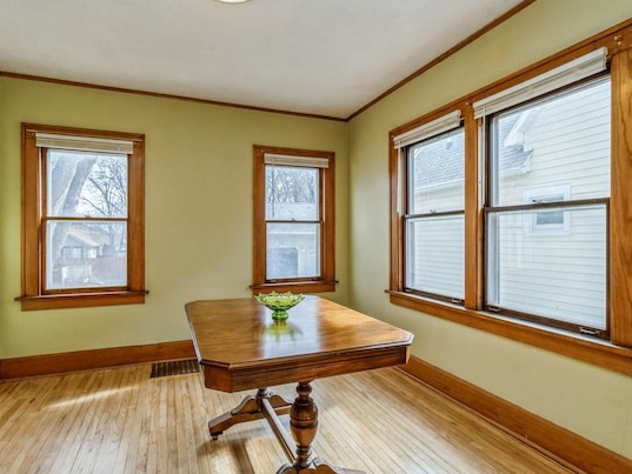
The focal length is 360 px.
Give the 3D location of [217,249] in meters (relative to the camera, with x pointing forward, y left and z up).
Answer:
(3.72, 1.05, -0.14)

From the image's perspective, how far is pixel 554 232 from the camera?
2.20 metres

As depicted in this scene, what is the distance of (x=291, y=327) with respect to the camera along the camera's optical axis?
1.83 meters

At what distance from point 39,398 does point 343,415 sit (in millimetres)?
2355

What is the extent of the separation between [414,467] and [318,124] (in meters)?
3.48

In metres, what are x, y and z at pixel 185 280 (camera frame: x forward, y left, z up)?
(3.59, 1.34, -0.45)

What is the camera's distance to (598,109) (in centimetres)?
199

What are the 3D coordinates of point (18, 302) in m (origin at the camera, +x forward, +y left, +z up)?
(3.02, 2.64, -0.58)

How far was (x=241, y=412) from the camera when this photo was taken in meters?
2.23

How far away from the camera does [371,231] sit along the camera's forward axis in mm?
3886

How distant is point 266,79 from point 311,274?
211 cm

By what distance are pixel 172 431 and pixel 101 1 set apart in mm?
2700

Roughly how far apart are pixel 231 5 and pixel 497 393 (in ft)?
9.82

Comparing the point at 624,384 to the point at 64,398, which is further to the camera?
the point at 64,398

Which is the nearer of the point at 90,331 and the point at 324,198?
the point at 90,331

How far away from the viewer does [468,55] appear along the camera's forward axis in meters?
2.70

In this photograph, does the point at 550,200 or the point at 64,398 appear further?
the point at 64,398

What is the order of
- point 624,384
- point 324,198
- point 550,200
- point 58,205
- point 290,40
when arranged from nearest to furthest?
point 624,384 → point 550,200 → point 290,40 → point 58,205 → point 324,198

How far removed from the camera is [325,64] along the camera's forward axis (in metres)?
3.00

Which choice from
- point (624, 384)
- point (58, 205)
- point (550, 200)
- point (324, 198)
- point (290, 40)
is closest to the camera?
point (624, 384)

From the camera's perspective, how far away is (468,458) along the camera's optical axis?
6.57ft

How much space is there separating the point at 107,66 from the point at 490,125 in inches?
119

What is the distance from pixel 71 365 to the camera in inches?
124
